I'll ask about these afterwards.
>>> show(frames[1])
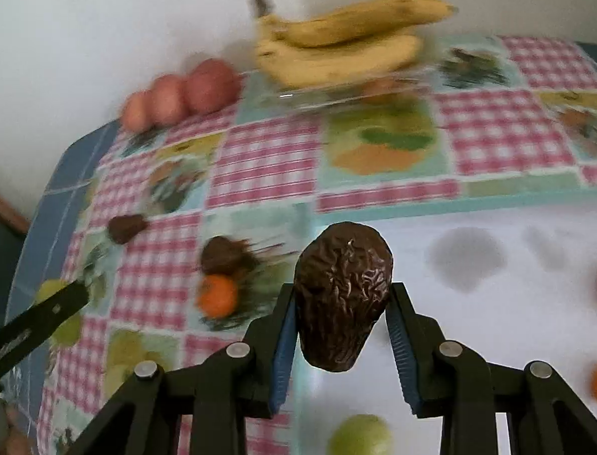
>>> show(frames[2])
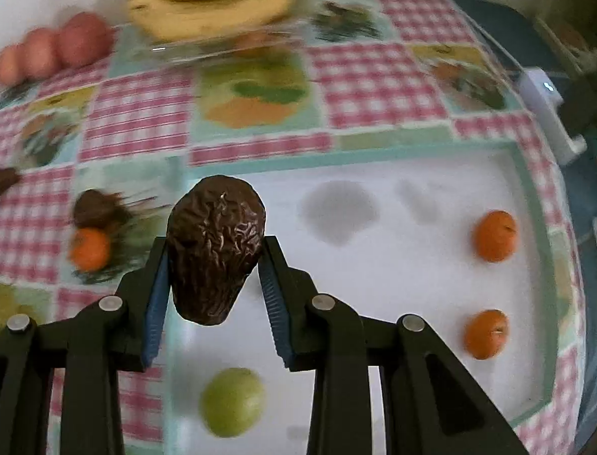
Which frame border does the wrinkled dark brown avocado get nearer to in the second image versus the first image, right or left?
Left.

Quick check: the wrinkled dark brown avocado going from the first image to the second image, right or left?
Left.

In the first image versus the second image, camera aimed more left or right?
Left.

